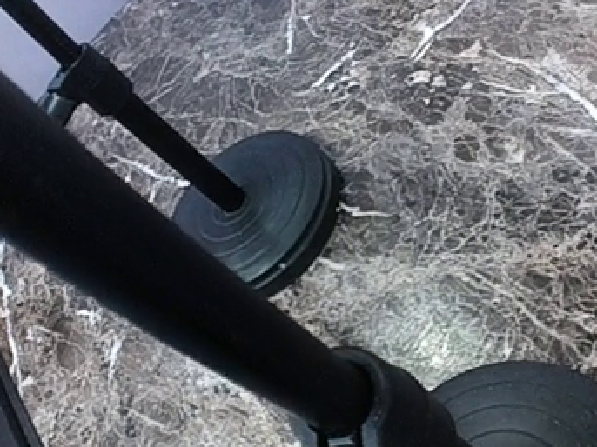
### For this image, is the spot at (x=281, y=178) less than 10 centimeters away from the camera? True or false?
False

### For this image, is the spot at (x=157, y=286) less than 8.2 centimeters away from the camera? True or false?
True

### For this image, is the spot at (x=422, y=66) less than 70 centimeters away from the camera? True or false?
True

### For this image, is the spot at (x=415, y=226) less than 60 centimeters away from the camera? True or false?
True

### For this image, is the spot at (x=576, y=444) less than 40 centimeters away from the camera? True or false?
True

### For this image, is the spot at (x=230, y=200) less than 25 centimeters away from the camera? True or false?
False

